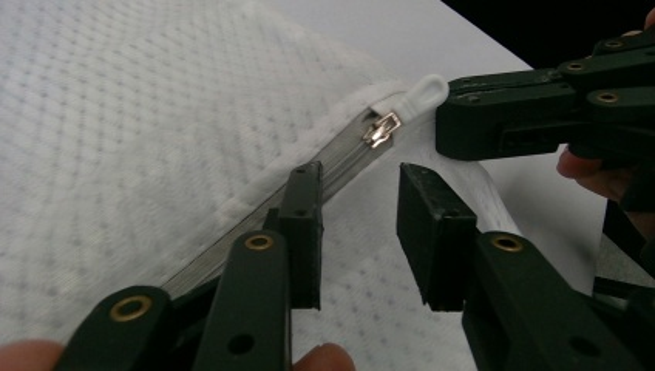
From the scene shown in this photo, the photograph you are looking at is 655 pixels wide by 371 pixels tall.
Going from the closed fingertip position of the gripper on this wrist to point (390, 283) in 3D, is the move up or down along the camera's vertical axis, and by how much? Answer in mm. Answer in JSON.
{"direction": "down", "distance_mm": 31}

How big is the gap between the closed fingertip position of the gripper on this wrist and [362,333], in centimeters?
5.2

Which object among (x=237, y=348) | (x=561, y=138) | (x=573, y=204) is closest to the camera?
(x=237, y=348)

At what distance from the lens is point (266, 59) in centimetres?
18.0

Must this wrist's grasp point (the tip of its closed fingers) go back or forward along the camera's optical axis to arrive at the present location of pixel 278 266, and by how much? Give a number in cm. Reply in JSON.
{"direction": "back", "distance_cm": 5.0}

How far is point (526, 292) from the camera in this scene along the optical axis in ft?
0.18

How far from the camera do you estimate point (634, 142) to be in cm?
11.0

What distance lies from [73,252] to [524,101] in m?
0.16

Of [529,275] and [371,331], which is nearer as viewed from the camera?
[529,275]

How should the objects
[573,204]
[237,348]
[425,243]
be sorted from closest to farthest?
[237,348] < [425,243] < [573,204]

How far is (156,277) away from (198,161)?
50 mm

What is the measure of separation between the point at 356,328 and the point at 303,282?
68 mm

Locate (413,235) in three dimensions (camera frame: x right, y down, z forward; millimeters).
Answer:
(22, 13, 87)

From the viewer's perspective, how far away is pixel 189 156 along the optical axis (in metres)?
0.13

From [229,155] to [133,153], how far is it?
3.8cm

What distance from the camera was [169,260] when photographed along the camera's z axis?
0.329 ft

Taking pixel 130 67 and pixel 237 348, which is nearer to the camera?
pixel 237 348

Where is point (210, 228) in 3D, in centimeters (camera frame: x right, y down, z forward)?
(-3.7, 1.3, 10.6)

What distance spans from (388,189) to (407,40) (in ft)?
0.56

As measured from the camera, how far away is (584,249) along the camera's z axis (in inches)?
7.75

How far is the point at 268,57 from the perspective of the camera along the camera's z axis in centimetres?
18.1

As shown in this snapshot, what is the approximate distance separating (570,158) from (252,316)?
14.7 centimetres

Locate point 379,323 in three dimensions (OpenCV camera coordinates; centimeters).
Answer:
(2.0, 5.5, 13.3)

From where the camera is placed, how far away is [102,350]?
1.86 inches

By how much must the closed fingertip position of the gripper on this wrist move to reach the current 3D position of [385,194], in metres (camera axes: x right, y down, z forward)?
(0.013, -0.004, 0.019)

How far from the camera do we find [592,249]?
199 mm
